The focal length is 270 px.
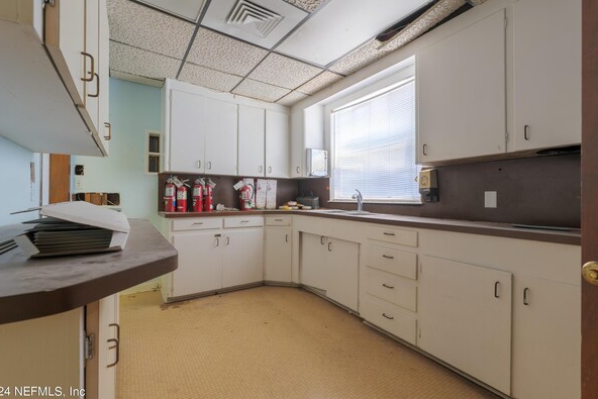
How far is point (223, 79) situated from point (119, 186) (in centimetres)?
162

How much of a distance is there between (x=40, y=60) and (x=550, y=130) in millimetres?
2100

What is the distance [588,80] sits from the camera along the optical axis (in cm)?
64

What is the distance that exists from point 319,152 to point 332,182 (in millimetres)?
423

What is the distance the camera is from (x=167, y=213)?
2684 mm

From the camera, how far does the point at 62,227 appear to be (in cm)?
75

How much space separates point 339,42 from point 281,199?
2.16 m

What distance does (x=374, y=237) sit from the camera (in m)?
2.13

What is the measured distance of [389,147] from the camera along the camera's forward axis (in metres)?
2.67

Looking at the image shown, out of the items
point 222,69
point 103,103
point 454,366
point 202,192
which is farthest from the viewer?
point 202,192

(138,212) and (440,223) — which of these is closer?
(440,223)

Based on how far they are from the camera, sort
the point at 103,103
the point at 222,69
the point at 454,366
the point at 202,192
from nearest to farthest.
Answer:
1. the point at 103,103
2. the point at 454,366
3. the point at 222,69
4. the point at 202,192

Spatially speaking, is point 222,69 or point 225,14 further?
point 222,69

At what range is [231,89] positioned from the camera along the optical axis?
316 cm

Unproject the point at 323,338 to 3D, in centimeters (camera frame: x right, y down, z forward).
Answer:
(19, 105, 203)

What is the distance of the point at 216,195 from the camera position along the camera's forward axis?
340 cm

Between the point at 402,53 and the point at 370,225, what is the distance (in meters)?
1.49

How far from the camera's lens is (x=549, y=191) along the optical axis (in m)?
1.61

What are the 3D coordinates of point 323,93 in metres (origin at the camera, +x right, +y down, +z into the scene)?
(0.30, -1.27, 3.17)

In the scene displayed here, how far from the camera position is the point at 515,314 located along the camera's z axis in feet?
4.50

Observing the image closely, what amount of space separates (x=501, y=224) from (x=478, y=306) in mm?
537

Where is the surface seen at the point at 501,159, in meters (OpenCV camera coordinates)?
(1.37, -0.27, 1.81)

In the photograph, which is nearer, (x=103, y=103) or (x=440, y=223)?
(x=103, y=103)
